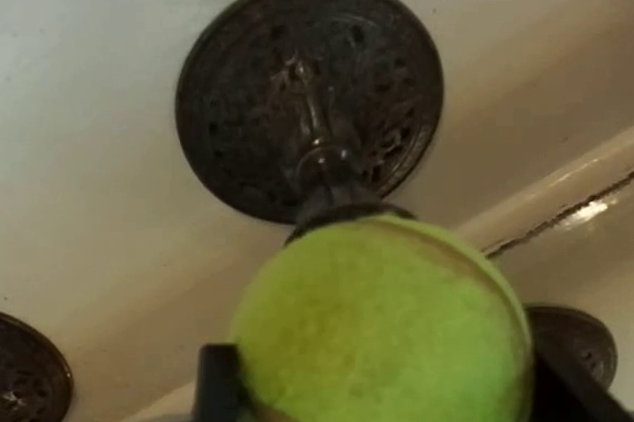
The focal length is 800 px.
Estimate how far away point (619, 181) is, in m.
0.306
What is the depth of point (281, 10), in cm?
24.8
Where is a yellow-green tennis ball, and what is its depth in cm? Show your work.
Pixel: (381, 331)
Edge pixels: (243, 377), (532, 359)
Apparent span = sqrt((532 - 243)^2 + (377 - 359)^2) = 290 px
Actual span: about 5.3 cm
Depth = focal length * actual span / apparent span = 800 * 5.3 / 290 = 14.6 cm
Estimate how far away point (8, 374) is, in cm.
34.0
